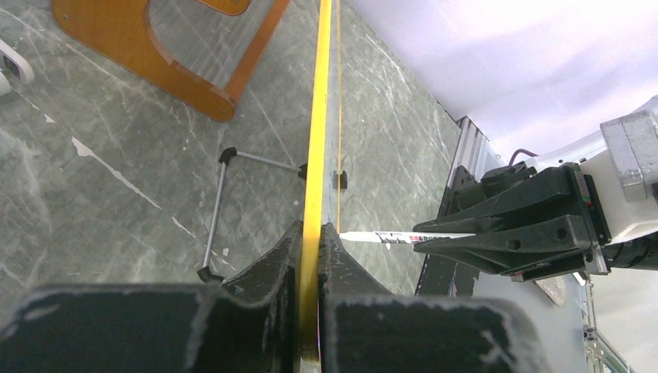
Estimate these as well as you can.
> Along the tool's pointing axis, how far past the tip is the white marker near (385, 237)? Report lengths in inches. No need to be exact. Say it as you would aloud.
three inches
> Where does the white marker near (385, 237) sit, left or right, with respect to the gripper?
right
